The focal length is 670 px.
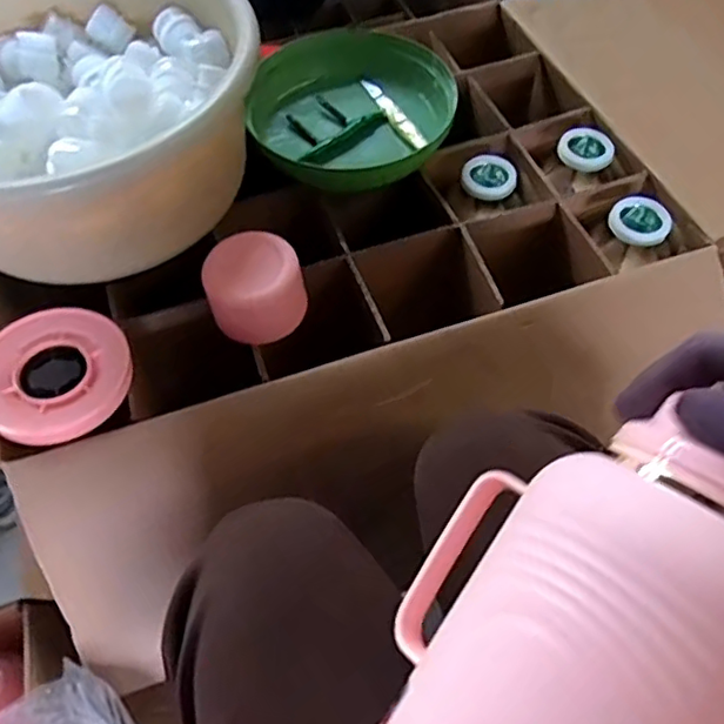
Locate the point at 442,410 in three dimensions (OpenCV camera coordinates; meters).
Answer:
(0.072, 0.044, 0.599)

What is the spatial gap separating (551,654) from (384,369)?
354mm

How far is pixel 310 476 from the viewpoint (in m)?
0.594

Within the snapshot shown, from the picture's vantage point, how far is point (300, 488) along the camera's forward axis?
594mm

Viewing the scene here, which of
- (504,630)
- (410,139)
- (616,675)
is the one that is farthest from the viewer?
(410,139)

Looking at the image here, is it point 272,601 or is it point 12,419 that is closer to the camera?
point 272,601

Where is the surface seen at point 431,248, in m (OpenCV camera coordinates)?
(0.069, -0.113, 0.667)

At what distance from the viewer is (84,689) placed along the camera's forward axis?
0.567 meters

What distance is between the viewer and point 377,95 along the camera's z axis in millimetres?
758

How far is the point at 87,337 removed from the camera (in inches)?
22.90

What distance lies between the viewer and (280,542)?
460mm

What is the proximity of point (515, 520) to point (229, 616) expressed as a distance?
21.8 centimetres

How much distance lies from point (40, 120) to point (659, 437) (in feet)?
1.805

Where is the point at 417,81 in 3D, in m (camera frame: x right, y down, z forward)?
(0.062, -0.309, 0.741)

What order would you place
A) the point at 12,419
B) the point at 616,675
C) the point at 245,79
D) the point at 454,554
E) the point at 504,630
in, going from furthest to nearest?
1. the point at 245,79
2. the point at 12,419
3. the point at 454,554
4. the point at 504,630
5. the point at 616,675

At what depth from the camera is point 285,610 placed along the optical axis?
1.451 ft

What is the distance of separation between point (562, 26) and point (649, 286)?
0.427m

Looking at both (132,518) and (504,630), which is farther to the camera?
(132,518)

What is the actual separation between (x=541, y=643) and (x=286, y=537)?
0.773 feet

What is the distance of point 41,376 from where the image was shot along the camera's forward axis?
56.8 centimetres

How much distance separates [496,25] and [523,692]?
837 mm

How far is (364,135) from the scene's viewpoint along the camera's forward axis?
73.4 centimetres

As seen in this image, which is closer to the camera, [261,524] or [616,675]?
[616,675]
